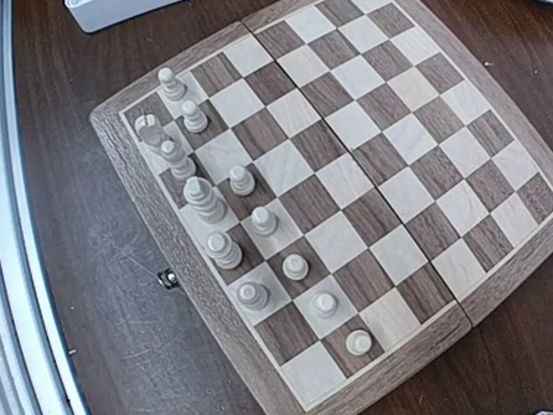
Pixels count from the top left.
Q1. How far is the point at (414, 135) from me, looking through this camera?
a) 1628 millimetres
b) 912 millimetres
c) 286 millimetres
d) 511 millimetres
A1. c) 286 millimetres

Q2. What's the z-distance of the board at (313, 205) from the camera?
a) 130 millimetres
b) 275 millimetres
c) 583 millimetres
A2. b) 275 millimetres

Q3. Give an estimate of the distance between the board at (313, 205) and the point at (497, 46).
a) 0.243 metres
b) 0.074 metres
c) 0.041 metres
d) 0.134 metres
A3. a) 0.243 metres

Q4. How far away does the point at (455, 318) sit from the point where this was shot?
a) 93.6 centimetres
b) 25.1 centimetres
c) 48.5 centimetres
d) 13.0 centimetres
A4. b) 25.1 centimetres

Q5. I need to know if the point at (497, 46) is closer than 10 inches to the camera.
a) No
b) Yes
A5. a) No

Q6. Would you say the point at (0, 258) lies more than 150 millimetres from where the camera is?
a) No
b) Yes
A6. b) Yes

